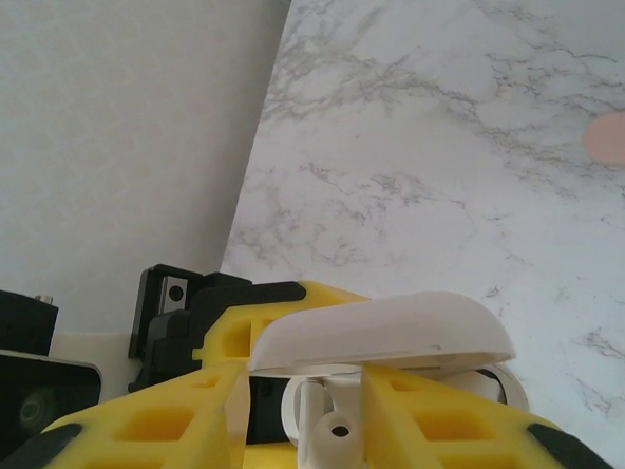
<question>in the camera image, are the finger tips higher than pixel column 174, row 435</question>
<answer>yes</answer>
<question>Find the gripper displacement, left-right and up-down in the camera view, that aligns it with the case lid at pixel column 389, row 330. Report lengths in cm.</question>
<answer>1.7 cm to the right, 1.7 cm up</answer>
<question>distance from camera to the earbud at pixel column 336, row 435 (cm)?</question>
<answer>approx. 9.5 cm</answer>
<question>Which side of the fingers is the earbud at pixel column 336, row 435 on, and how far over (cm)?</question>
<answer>0.7 cm to the right</answer>
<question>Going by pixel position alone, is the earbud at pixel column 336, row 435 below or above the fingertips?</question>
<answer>below</answer>
